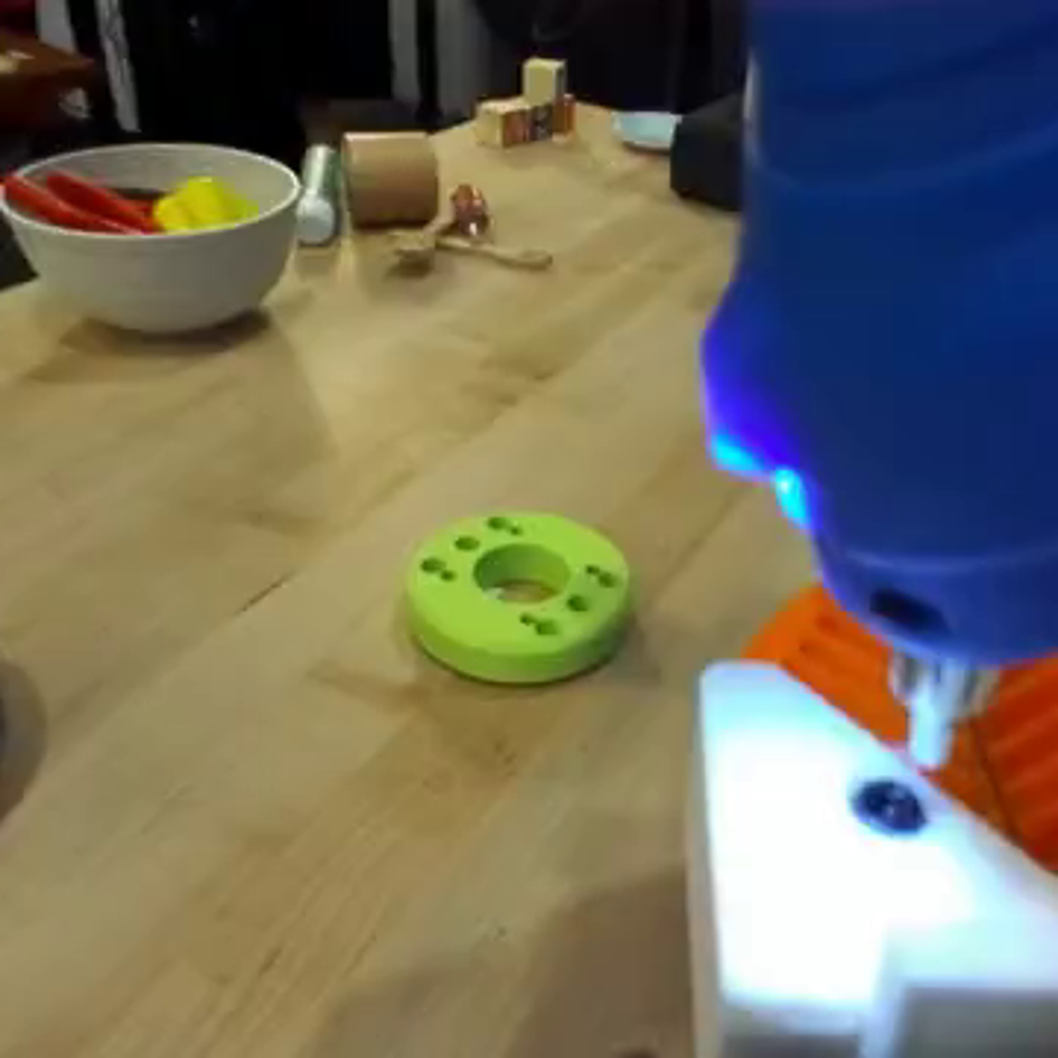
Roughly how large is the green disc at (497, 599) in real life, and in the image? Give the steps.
Actual size: about 8.3 cm
Opposite edges: (409, 599), (630, 599)
Apparent size = 630 - 409 = 221 px
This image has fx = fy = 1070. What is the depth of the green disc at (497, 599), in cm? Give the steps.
Depth = focal length * actual size / apparent size = 1070 * 8.3 / 221 = 40.2 cm
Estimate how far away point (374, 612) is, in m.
0.425
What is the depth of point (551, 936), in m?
0.317
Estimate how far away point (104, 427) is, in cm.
51.8
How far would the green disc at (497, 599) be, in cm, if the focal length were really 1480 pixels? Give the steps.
Depth = focal length * actual size / apparent size = 1480 * 8.3 / 221 = 55.6 cm
